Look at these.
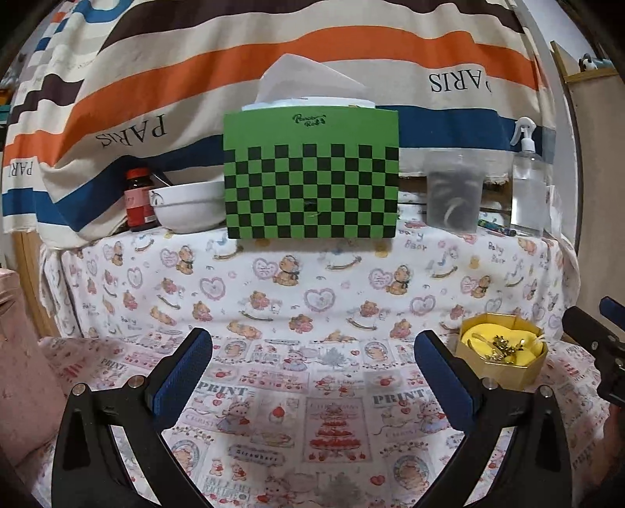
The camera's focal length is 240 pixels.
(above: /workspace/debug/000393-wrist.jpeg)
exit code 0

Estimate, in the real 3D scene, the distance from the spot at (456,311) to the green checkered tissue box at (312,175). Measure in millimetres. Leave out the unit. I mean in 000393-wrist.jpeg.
255

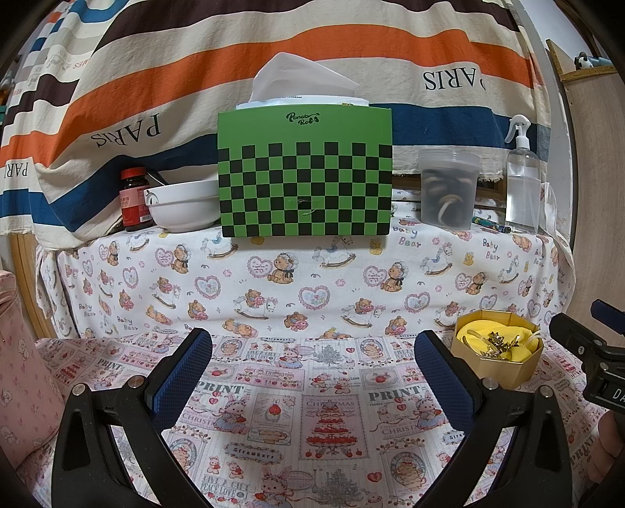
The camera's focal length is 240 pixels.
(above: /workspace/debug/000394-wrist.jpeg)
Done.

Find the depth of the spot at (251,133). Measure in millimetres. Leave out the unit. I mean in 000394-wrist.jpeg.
201

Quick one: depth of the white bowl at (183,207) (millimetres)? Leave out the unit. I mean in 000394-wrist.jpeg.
242

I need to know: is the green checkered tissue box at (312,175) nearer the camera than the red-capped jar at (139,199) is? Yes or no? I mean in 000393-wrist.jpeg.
yes

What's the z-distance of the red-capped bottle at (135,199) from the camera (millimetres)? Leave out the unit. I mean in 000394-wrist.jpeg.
290

